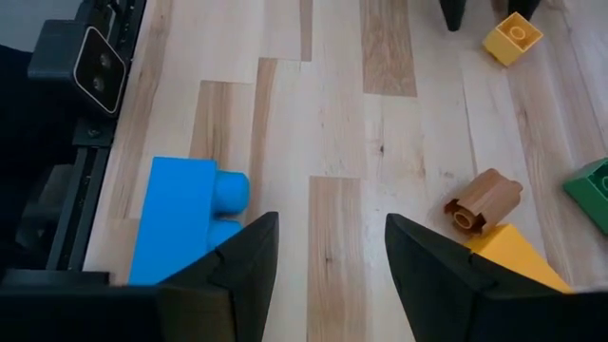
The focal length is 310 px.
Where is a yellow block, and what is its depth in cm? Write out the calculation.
Position in the image: (511, 38)
Opposite edges: (499, 25), (524, 53)
Apparent span = √((524 - 499)² + (53 - 25)²) = 38 px
True span ≈ 3.3 cm
Distance = focal length · true span / apparent span = 310 · 3.3 / 38 = 26.9 cm
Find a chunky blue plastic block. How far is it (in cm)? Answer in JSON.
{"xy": [195, 193], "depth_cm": 18.2}
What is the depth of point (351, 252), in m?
0.212
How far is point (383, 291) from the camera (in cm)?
20.6
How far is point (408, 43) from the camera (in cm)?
27.6
